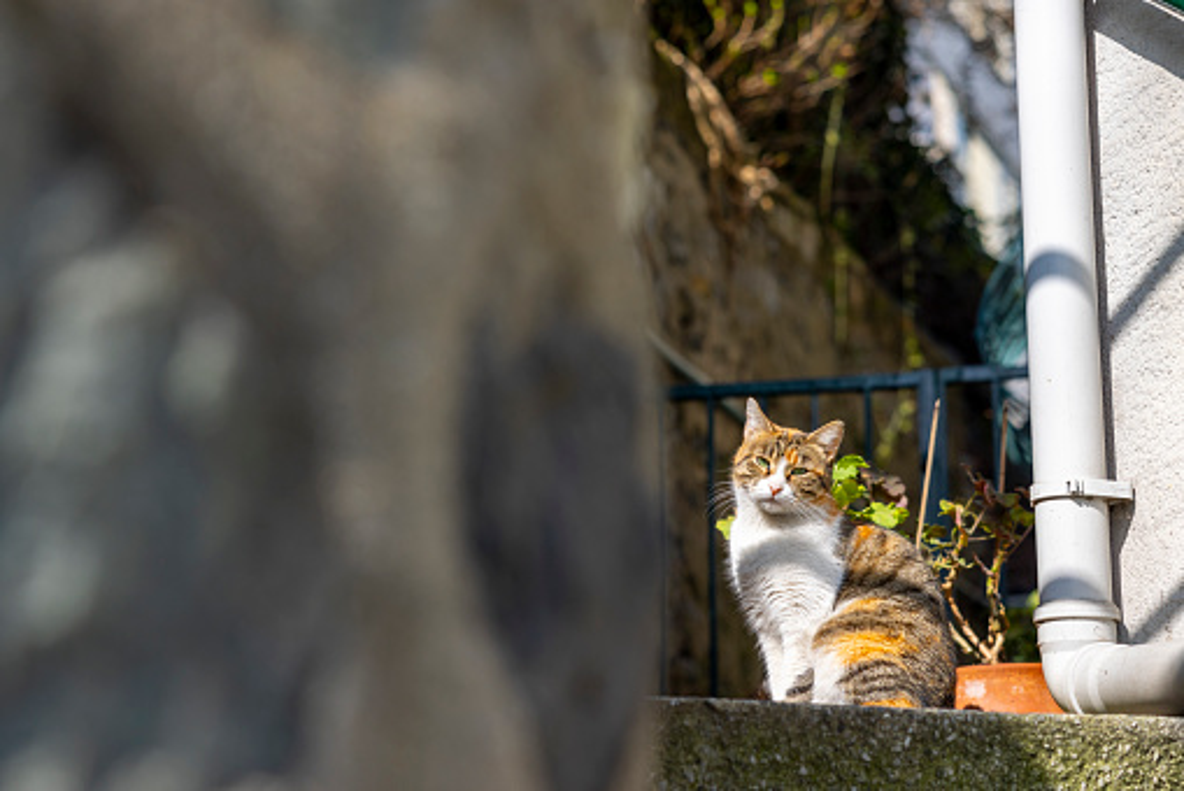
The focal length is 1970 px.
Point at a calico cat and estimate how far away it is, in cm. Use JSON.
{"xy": [829, 582], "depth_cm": 253.3}
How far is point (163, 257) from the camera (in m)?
1.06
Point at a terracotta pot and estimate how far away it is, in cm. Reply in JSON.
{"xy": [1006, 689], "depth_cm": 228.2}
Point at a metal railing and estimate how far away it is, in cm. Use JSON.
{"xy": [815, 389], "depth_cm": 316.2}
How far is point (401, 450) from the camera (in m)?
1.06
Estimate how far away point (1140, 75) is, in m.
2.21
